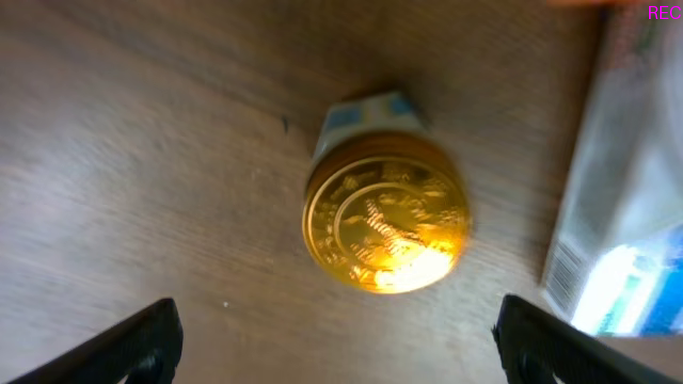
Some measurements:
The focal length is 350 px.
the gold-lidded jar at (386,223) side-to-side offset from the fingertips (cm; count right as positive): 1.1
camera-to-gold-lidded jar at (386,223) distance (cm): 7.7
